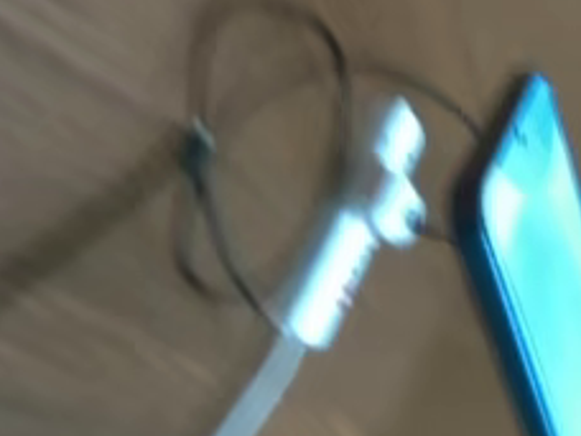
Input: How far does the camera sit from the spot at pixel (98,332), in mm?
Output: 488mm.
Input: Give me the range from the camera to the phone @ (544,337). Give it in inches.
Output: 7.0in.
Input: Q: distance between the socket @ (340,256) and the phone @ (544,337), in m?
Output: 0.485m.
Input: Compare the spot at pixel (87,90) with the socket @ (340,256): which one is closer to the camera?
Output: The spot at pixel (87,90).
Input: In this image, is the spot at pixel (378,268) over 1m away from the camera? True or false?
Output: False.
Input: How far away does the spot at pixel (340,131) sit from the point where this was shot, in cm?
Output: 64.3cm.
